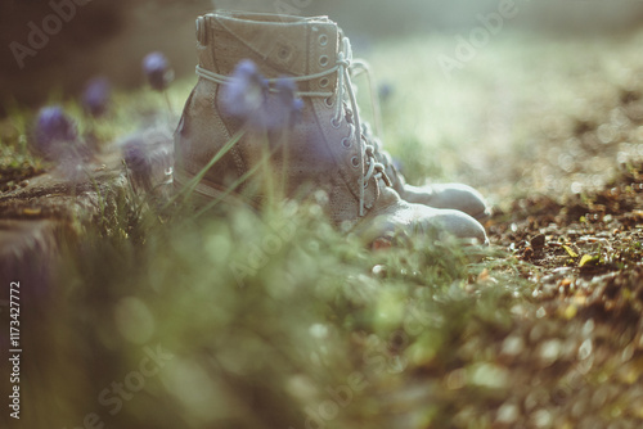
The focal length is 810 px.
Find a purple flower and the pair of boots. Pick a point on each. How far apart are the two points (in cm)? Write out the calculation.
Purple flower: pixel (54, 131), depth ≈ 62.8 cm
Pair of boots: pixel (307, 135), depth ≈ 65.9 cm
Difference in the image plane ≈ 19.7 cm
Depth difference = 65.9 - 62.8 = 3.1 cm
Straight-line distance = sqrt(difference in the image plane^2 + depth difference^2) = sqrt(19.7^2 + 3.1^2) = 19.9 cm
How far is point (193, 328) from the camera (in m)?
0.50
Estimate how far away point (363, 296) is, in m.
0.56
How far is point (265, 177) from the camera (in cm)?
66.0
